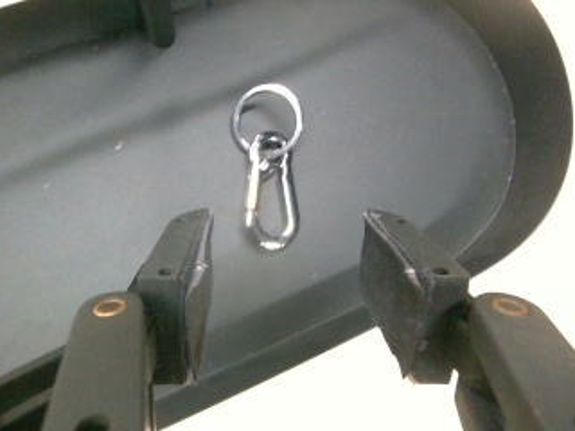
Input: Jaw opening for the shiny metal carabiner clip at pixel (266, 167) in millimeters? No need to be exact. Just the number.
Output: 20
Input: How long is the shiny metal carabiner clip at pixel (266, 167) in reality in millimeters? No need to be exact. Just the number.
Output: 51
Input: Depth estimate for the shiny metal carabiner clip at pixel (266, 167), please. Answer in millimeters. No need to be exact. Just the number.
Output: 168
